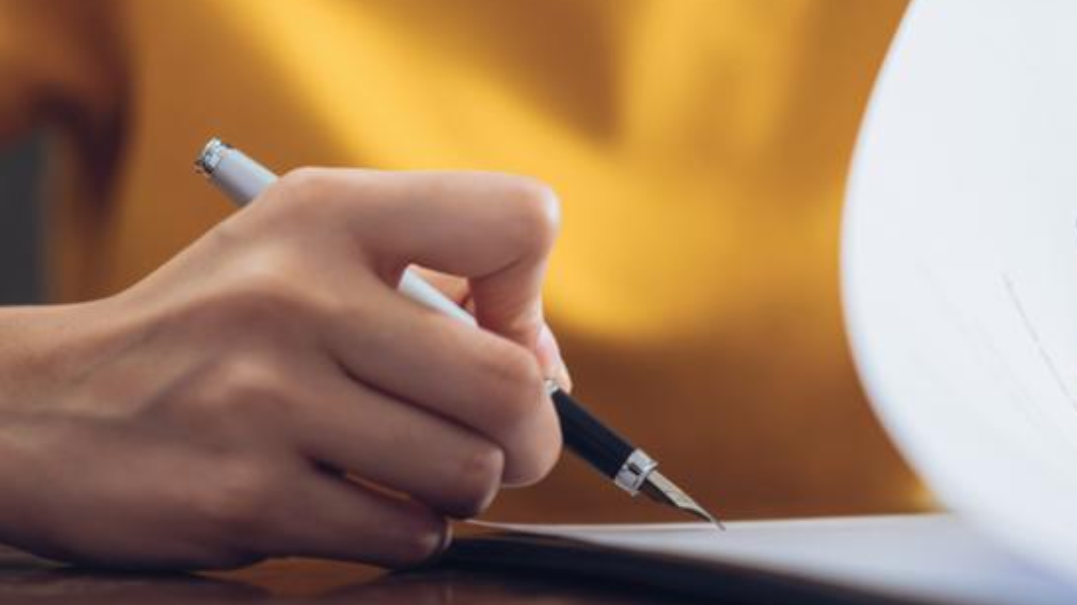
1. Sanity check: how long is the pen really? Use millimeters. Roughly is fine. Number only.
135
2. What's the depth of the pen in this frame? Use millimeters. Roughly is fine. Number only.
508
